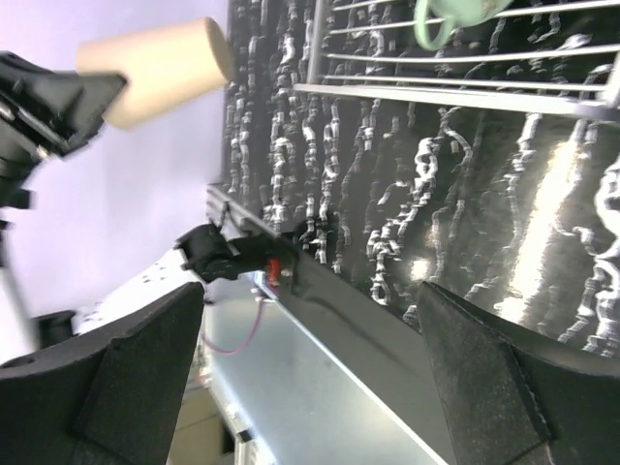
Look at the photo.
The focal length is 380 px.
Seen from the wrist camera, if the tan cup were carried over to a box held by the gripper, which way would the tan cup move, left or right?
Answer: Right.
Putting the green mug into the spot the tan cup currently occupies means moving it which way in the image, right or left?
Answer: Left.
Bucketing x into two bins where bin 0 is the right half, which does the green mug fall in, column 1 or column 0?
Answer: Column 0.
